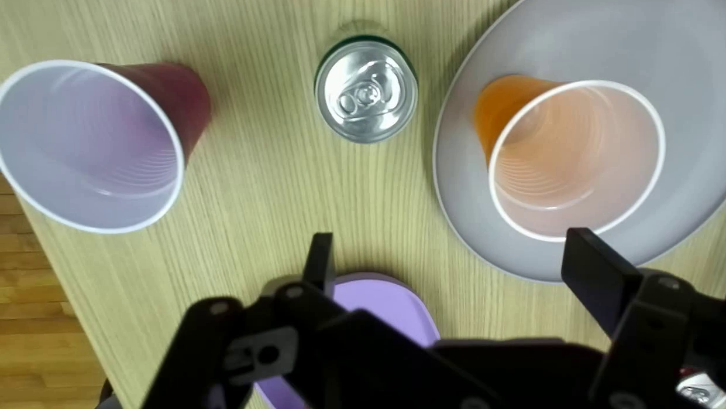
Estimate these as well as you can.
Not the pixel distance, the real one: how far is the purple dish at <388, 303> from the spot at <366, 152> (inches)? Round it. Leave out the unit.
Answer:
6
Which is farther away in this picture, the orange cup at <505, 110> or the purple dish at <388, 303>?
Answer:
purple dish
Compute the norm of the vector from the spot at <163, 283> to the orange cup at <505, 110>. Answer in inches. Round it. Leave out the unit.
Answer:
13
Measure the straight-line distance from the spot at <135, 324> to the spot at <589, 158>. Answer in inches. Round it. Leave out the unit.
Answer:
17
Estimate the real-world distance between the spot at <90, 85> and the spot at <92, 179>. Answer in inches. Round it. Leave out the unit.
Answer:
2
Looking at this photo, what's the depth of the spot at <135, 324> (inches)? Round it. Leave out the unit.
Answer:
17
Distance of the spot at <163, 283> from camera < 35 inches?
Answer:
Yes.
